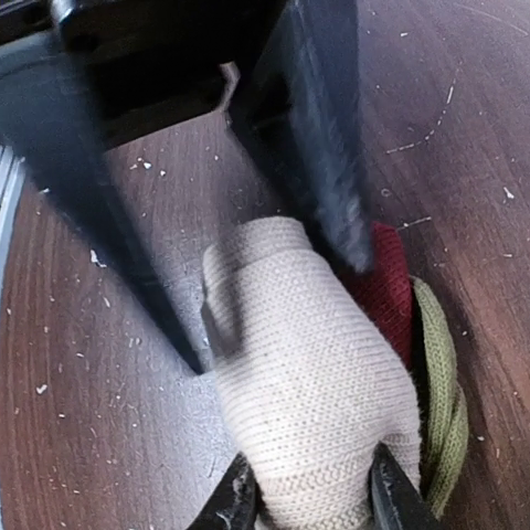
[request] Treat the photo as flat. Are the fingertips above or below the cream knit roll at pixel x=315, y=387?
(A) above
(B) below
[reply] (B)
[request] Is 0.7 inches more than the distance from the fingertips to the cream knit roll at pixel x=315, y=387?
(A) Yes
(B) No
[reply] (B)
